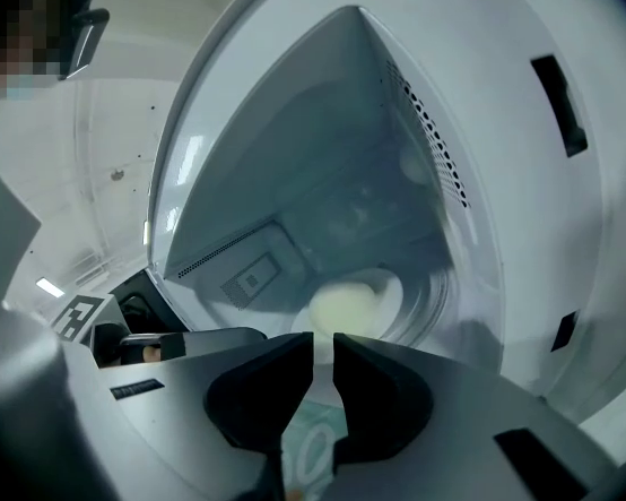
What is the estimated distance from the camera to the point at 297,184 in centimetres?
27.6

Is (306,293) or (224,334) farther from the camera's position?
(306,293)

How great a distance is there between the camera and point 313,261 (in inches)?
15.54

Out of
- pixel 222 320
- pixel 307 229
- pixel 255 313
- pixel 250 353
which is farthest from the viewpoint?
pixel 307 229

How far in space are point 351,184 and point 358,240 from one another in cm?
10.8

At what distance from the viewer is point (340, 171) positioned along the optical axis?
275mm

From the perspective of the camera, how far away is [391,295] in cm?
16.2

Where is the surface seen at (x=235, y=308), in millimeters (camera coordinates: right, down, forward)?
(-130, 96, 268)

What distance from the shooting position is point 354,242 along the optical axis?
335mm

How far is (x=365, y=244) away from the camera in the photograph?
0.325 metres

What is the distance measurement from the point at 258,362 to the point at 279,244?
314 mm

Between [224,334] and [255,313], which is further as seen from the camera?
[255,313]

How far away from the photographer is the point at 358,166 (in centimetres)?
26.1

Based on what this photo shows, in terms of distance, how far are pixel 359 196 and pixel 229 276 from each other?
0.870 feet

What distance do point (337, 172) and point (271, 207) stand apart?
13.2 cm

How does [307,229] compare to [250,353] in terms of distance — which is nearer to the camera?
[250,353]

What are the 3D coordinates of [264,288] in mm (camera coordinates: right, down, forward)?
(-93, 74, 323)

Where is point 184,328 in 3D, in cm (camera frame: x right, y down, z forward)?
(-17.6, 10.5, 19.5)

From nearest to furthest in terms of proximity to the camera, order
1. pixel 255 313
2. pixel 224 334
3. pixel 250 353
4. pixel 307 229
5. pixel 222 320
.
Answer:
pixel 250 353, pixel 224 334, pixel 222 320, pixel 255 313, pixel 307 229

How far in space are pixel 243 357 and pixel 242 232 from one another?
0.260 m

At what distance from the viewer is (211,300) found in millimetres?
232

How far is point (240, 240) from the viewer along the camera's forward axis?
0.296 meters

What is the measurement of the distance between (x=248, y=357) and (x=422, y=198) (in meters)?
0.294
